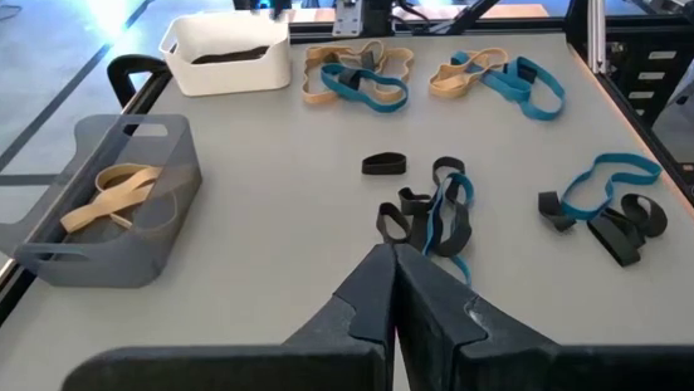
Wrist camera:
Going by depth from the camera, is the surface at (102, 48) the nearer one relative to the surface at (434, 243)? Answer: no
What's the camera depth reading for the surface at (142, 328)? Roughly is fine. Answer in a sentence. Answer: The surface at (142, 328) sits 377 mm from the camera.
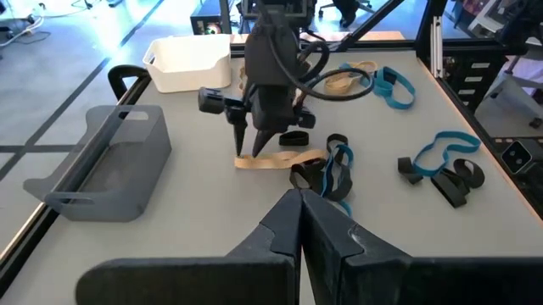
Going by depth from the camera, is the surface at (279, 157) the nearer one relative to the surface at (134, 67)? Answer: yes
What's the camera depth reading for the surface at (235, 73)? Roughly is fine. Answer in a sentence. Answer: The surface at (235, 73) sits 709 mm from the camera.
